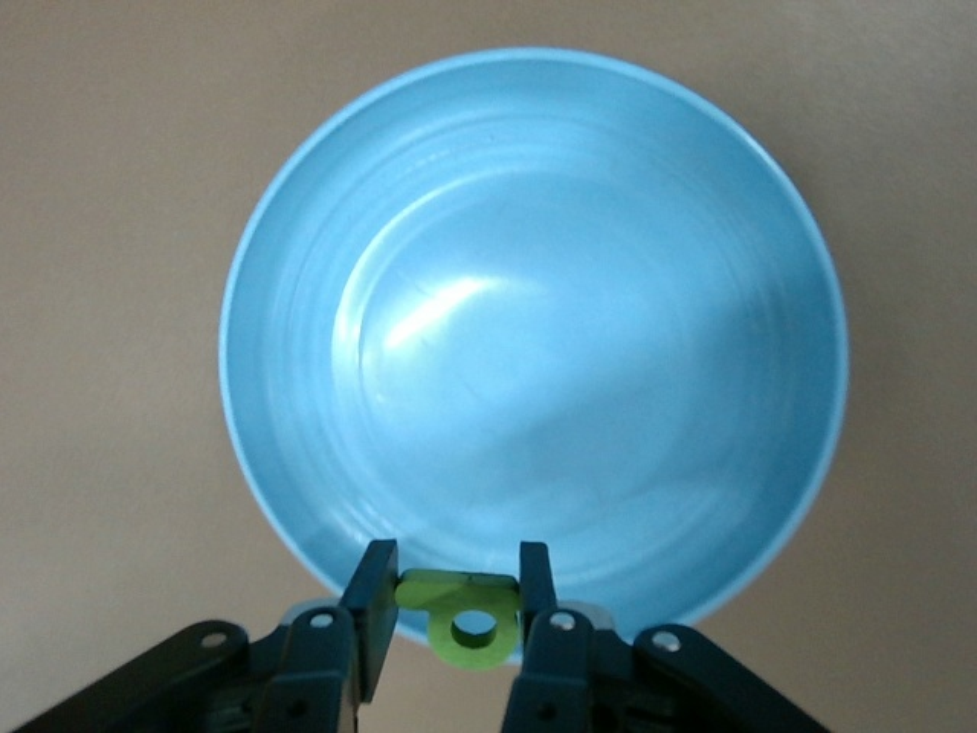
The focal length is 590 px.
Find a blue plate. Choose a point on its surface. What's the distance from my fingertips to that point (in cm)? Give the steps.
Where the fingertips would meet: pixel (456, 596), depth ~ 16.4 cm
Blue plate: pixel (535, 298), depth ~ 20.4 cm
Ahead = object depth - fingertip depth = 20.4 - 16.4 = 4.0 cm
Right of the fingertips ~ 2.5 cm
Down from the fingertips ~ -8.8 cm
Distance = sqrt(ahead**2 + right**2 + down**2) = sqrt(4.0**2 + 2.5**2 + (-8.8)**2) = 10.0 cm
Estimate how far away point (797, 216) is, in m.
0.168
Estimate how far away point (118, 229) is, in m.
0.218
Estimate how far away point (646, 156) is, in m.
0.185
